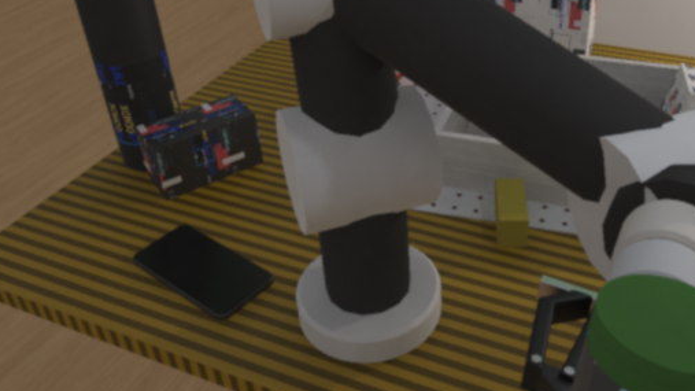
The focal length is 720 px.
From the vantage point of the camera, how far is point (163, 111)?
0.941 meters

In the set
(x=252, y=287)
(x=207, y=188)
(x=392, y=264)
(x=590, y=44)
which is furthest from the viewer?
(x=590, y=44)

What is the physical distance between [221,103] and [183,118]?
54mm

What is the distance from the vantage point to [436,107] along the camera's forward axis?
3.440 ft

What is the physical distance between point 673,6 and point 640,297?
3.963 ft

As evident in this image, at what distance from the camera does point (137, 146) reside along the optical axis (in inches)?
37.59

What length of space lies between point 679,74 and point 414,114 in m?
0.498

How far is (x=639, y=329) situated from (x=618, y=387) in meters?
0.020

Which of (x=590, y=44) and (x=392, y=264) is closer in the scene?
(x=392, y=264)

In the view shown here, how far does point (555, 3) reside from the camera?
1.065 meters

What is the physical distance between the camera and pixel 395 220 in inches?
24.99

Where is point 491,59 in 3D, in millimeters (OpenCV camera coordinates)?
(98, -93, 479)

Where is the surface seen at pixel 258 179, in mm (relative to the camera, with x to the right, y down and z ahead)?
(-114, -22, 943)

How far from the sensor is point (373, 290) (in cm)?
66.8

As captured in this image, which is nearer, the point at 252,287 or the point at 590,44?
the point at 252,287

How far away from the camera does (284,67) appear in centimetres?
119.6

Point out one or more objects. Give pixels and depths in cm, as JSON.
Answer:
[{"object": "phone", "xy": [203, 270], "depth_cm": 79.8}, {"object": "bottle", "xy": [124, 41], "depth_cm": 86.9}, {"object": "block", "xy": [511, 213], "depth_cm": 77.6}, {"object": "box", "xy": [199, 146], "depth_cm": 90.6}]

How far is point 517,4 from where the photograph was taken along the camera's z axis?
3.591 ft
